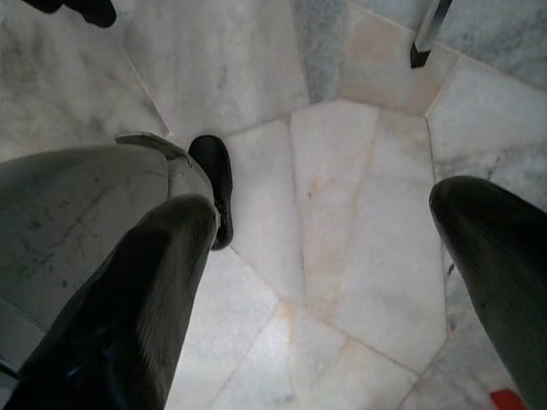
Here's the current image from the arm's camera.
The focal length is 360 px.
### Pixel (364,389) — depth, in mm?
688 mm.

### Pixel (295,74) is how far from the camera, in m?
0.590 m.

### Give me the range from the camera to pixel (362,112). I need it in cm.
60.4 cm.

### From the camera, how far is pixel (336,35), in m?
0.581 m.

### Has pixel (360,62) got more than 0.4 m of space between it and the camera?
Yes.

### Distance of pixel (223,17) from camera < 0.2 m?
No.

